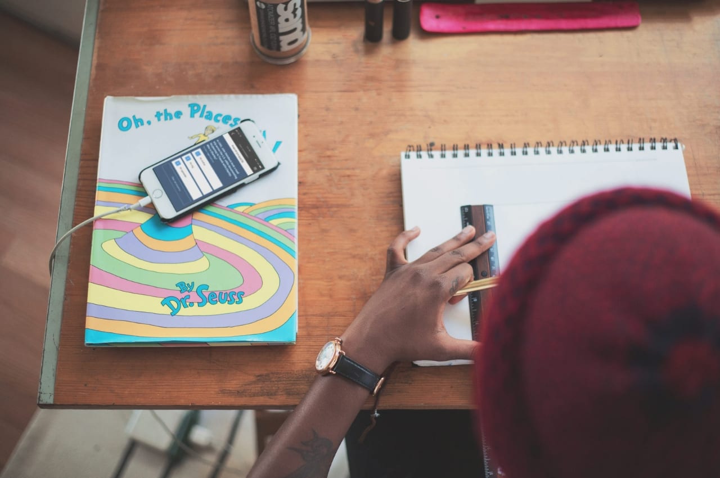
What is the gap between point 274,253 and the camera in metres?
0.69

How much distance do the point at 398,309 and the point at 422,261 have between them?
0.07 m

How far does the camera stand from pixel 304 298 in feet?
2.25

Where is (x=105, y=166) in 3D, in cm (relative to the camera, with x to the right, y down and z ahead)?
(-34, -10, 71)

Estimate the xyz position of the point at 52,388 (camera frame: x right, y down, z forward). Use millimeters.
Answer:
(-382, 186, 651)

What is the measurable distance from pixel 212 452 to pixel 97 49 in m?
0.92

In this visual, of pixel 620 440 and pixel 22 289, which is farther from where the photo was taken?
pixel 22 289

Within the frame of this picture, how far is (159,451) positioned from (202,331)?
75 cm

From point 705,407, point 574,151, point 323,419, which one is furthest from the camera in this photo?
point 574,151

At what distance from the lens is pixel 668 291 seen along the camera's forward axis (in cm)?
29

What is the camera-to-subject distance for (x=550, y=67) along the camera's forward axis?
30.6 inches

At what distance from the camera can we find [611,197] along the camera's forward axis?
0.35 metres

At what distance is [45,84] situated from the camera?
1.42 metres

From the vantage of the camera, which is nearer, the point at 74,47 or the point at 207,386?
the point at 207,386

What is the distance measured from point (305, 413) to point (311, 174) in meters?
0.32

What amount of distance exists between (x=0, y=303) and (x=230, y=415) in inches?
25.0

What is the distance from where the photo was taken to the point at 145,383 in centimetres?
65

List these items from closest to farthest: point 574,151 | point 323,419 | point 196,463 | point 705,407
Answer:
point 705,407 → point 323,419 → point 574,151 → point 196,463

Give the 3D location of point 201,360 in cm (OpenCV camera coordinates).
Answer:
(-20, 15, 66)

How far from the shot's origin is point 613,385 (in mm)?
294

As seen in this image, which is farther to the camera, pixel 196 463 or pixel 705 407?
pixel 196 463

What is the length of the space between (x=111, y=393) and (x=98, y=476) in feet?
2.36

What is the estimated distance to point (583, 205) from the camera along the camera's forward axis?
353mm
